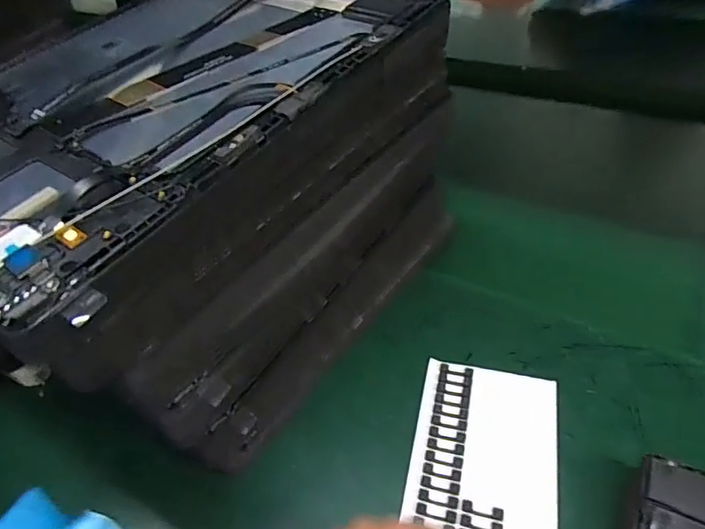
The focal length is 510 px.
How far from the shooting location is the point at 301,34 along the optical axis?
0.781ft

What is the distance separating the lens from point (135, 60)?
0.736ft

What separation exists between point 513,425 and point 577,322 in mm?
87

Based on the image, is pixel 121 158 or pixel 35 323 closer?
pixel 35 323

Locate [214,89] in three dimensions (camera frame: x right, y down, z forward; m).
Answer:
(-0.058, -0.073, 0.208)

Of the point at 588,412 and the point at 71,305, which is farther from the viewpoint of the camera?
the point at 588,412

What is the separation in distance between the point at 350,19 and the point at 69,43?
136mm

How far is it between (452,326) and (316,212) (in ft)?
0.45

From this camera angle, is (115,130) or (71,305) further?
(115,130)

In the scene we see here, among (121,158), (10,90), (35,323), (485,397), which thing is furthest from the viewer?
(485,397)

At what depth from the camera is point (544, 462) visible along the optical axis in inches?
10.57

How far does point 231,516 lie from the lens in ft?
0.86

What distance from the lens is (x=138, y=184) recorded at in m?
0.16

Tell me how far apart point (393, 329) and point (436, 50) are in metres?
0.17

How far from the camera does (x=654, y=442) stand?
0.28m

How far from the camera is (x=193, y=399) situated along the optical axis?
0.21 m

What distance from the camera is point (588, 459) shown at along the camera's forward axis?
0.27 meters

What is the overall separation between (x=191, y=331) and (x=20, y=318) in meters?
0.08

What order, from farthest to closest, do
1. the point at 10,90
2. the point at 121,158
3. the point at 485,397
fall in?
the point at 485,397
the point at 10,90
the point at 121,158

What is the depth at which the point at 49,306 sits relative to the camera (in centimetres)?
13.3

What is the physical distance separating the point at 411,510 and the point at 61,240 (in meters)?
0.20

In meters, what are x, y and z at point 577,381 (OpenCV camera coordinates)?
(0.126, 0.066, 0.300)

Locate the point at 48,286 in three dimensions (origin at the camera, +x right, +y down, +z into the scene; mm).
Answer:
(-84, 6, 134)
